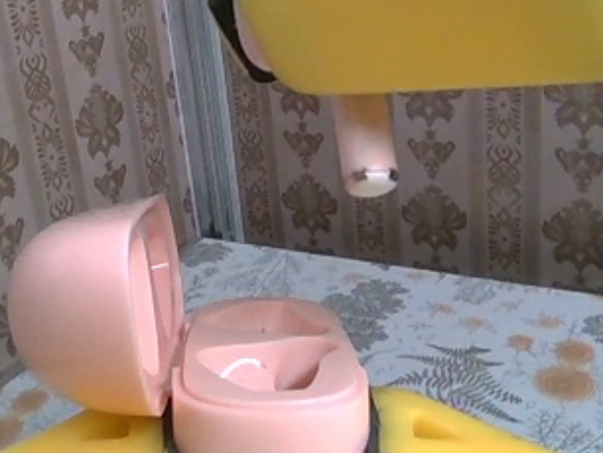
[request] Give me the direct distance from the spot at (280, 182) to the spot at (552, 36). Give it in cm.
[reply] 79.7
[request] Estimate the extra distance from the camera to the spot at (572, 89) compared with the spot at (196, 381). Give it in cm.
[reply] 60.1
[request] How far are the spot at (572, 89) and the spot at (26, 32) from each other, in cm?
[reply] 47.8
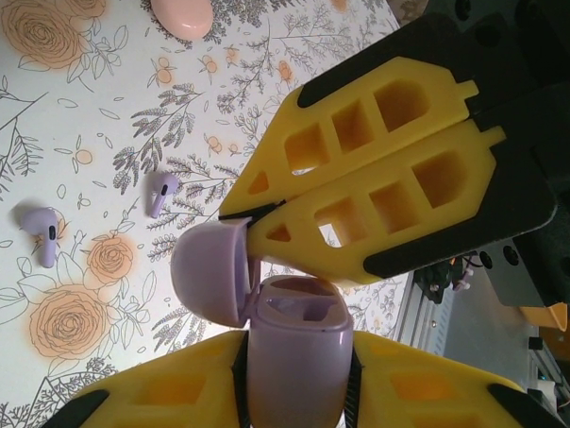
[request] Give me the direct distance from the spot at (145, 326) to the spot at (103, 30). Give it in cm.
[reply] 20.0
[request] Estimate the extra distance from the camera to the spot at (39, 194) compared with the spot at (346, 285). Give it in cm.
[reply] 12.3
[request] How far are the spot at (127, 290) and the spot at (346, 285) from each other, in cm?
[reply] 19.0
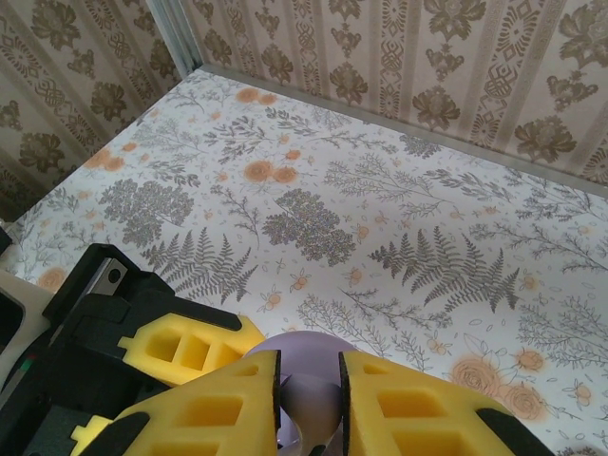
[request] Give me the direct distance from the spot at (424, 367) to the spot at (300, 139). Give it in cm.
[reply] 35.4
[request] How far are the spot at (336, 38) and the spot at (82, 92) from each other, in cm?
[reply] 43.1
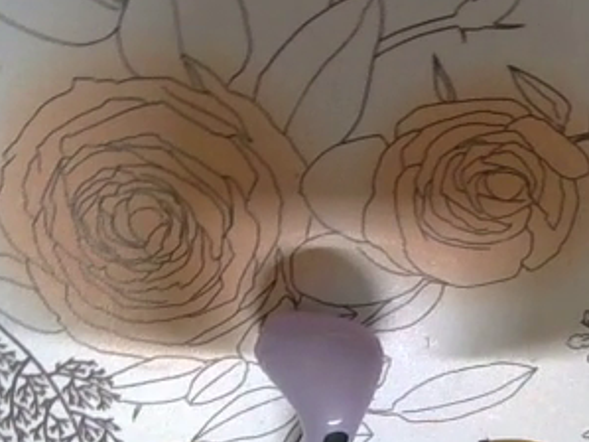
[request] Give me the direct distance from the spot at (294, 229) to the spot at (144, 332). Give it in cm.
[reply] 2.6
[request] How far are the spot at (18, 247) and the spot at (148, 77) from each other, in cm?
[reply] 3.0
